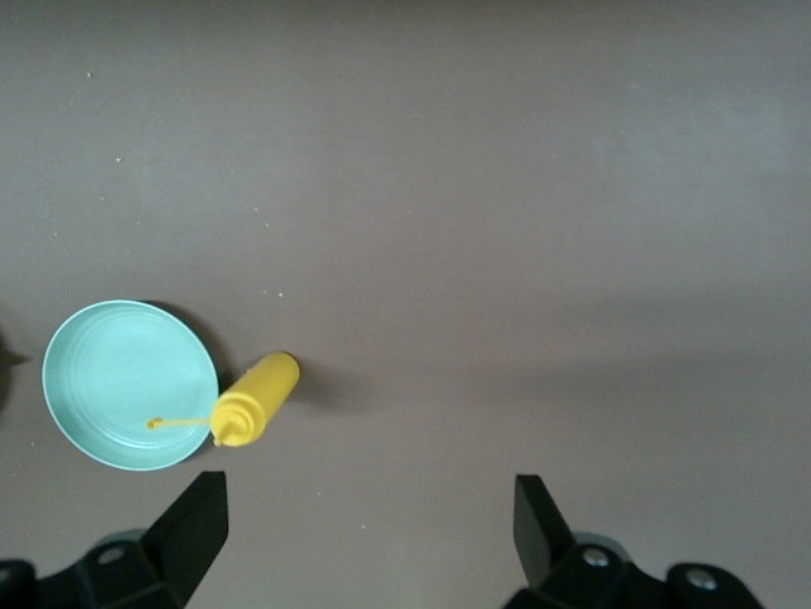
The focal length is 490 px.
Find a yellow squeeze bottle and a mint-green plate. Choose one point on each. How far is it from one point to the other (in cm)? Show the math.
Yellow squeeze bottle: pixel (251, 400), depth ≈ 42.1 cm
Mint-green plate: pixel (124, 364), depth ≈ 55.6 cm
Gap in the image plane ≈ 19.0 cm
Depth gap = 55.6 − 42.1 = 13.5 cm
Total distance = √(gap in the image plane² + depth gap²) = √(19.0² + 13.5²) = 23.3 cm
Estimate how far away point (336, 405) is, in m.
0.56
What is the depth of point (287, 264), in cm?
53.6
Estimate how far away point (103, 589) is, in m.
0.09
